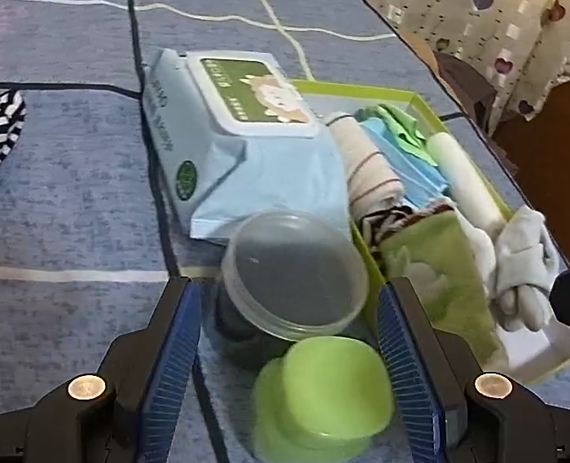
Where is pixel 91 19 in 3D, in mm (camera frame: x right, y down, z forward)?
(-184, -195, 415)

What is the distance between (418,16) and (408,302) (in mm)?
940

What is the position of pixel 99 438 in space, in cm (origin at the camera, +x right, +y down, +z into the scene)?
(-3.0, 3.5, 7.3)

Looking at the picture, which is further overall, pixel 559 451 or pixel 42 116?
pixel 42 116

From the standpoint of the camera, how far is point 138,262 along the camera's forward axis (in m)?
0.28

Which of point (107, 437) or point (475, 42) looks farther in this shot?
point (475, 42)

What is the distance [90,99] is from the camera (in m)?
0.34

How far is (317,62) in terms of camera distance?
0.49 m

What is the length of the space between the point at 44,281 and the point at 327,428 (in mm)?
163

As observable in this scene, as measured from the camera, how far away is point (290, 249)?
0.811 feet

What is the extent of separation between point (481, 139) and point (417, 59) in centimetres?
13.8

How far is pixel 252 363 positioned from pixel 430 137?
28.2cm

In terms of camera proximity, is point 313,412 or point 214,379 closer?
point 313,412

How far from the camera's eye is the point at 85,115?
0.33 metres

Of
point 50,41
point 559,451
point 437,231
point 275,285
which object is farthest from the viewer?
point 50,41

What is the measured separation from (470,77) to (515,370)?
2.791 ft

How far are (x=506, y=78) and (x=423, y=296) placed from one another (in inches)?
36.19

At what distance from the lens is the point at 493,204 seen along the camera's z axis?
0.37 meters

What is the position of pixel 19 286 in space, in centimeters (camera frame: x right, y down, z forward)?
(-13.9, 3.2, 23.8)

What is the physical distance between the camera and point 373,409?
0.657 feet

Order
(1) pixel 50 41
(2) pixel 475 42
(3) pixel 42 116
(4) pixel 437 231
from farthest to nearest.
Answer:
(2) pixel 475 42
(1) pixel 50 41
(3) pixel 42 116
(4) pixel 437 231

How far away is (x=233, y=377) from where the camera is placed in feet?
0.83

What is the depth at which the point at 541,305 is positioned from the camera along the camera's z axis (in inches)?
11.79
